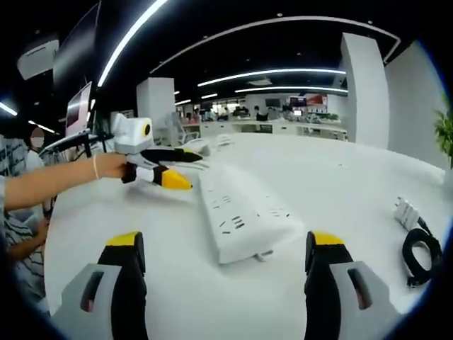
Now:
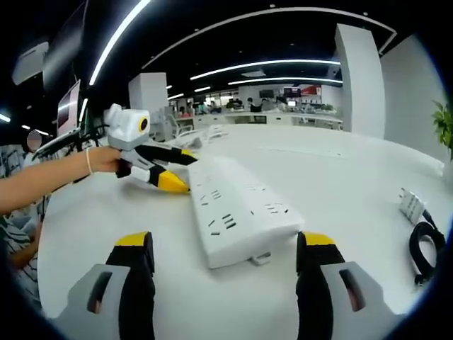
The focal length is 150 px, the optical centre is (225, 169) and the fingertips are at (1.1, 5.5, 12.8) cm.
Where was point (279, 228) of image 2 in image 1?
[281, 230]
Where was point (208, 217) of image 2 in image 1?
[219, 218]
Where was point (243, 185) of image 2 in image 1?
[250, 191]
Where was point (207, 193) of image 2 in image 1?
[217, 197]
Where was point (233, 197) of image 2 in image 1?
[241, 201]
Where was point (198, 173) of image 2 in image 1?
[208, 180]
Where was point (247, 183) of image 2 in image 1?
[253, 189]
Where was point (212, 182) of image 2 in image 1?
[222, 188]
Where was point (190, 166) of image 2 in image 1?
[200, 171]
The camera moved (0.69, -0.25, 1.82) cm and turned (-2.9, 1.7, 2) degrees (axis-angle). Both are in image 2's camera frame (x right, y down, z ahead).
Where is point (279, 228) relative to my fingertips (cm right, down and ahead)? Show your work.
In image 1: (281, 230)
Lens distortion: too large to triangulate
Estimated depth ≈ 11.4 cm
Right of the camera ≈ 4.6 cm
Down from the camera ≈ 5.0 cm
Offset = (right, down, depth) - fingertips = (4.6, 5.0, 11.4) - (1.1, 5.5, 12.8) = (3.5, -0.5, -1.4) cm
Between the fingers? maybe
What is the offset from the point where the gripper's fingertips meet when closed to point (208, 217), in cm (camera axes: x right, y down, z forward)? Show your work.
In image 1: (219, 218)
Lens distortion: small
With the camera's turn undone = (219, 218) rotated by (2.9, -1.7, -2) degrees = (216, 210)
Parallax in x = 216 - 208 = 8 px, too small to triangulate
Estimated depth ≈ 14.6 cm
Right of the camera = (x - centre x) × depth / focal length = (208 - 225) × 14.6 / 150 = -1.7 cm
Down from the camera = (y - centre y) × depth / focal length = (217 - 169) × 14.6 / 150 = 4.7 cm
Offset = (right, down, depth) - fingertips = (-1.7, 4.7, 14.6) - (1.1, 5.5, 12.8) = (-2.8, -0.8, 1.8) cm
Between the fingers? no
